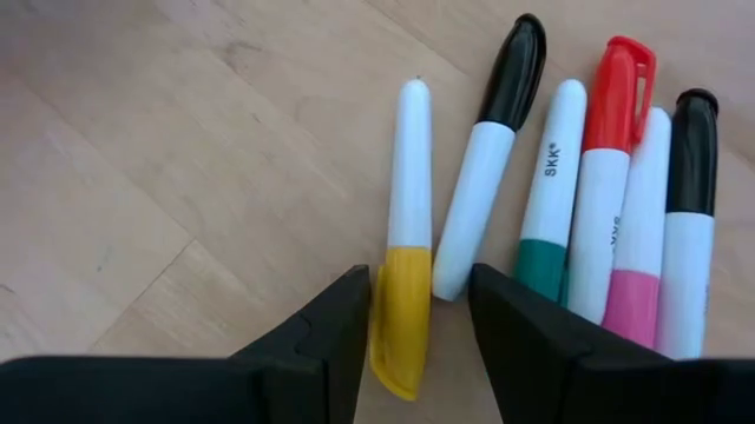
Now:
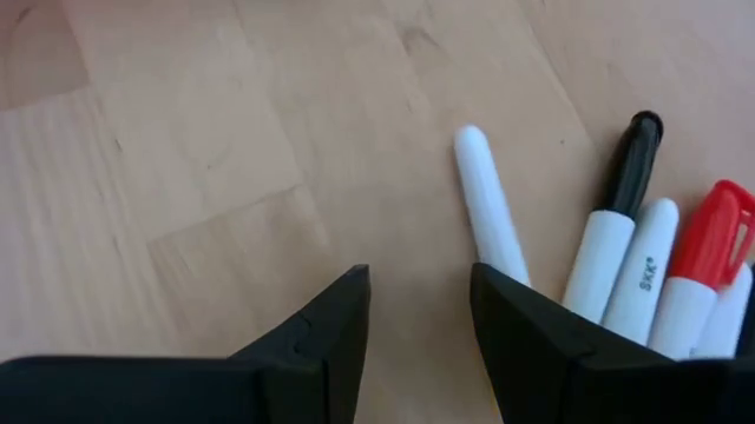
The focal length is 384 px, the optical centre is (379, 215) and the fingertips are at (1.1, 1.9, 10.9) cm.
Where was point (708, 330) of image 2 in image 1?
[629, 195]
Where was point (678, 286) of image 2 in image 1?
[588, 160]
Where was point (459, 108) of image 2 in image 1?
[307, 99]
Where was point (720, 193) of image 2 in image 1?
[612, 53]
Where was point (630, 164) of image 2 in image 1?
[507, 71]
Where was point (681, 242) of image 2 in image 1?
[588, 115]
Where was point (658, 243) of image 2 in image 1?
[568, 124]
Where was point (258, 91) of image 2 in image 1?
[110, 173]
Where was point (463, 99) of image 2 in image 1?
[308, 88]
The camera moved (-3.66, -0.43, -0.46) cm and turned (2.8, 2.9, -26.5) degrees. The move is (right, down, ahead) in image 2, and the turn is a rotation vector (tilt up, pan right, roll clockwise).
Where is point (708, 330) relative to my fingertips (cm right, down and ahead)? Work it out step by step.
Match in image 1: (629, 195)
Lens distortion: small
Without the rotation = (629, 195) rotated by (-2.8, -2.9, 26.5) degrees = (583, 320)
Parallax in x = 583 − 708 = -125 px
Pixels from centre = 583 − 379 = 204 px
Depth = (focal length × move right − pixels from centre × move ahead) / parallax = (384 × (-3.66) − 204 × (-0.46)) / (-125) = (-1405.44 − (-93.84)) / (-125) = -1311.6 / (-125) = 10.5 cm
Right of the camera = (x − centre x) × depth / focal length = (708 − 379) × 10.5 / 384 = 9.0 cm
Down from the camera = (y − centre y) × depth / focal length = (330 − 215) × 10.5 / 384 = 3.1 cm
From the fingertips = (right, down, depth) − fingertips = (9.0, 3.1, 10.5) − (1.1, 1.9, 10.9) = (7.9, 1.2, -0.4) cm
Between the fingers? no
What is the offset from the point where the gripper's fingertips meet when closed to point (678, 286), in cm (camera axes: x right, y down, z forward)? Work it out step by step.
Match in image 1: (588, 160)
Lens distortion: small
Without the rotation = (588, 160) rotated by (-2.8, -2.9, 26.5) degrees = (562, 271)
Parallax in x = 562 − 678 = -116 px
Pixels from centre = 562 − 379 = 183 px
Depth = (focal length × move right − pixels from centre × move ahead) / parallax = (384 × (-3.66) − 183 × (-0.46)) / (-116) = (-1405.44 − (-84.18)) / (-116) = -1321.26 / (-116) = 11.4 cm
Right of the camera ≈ 9.0 cm
Down from the camera ≈ 2.2 cm
From the fingertips = (right, down, depth) − fingertips = (9.0, 2.2, 11.4) − (1.1, 1.9, 10.9) = (7.9, 0.3, 0.5) cm
Between the fingers? no
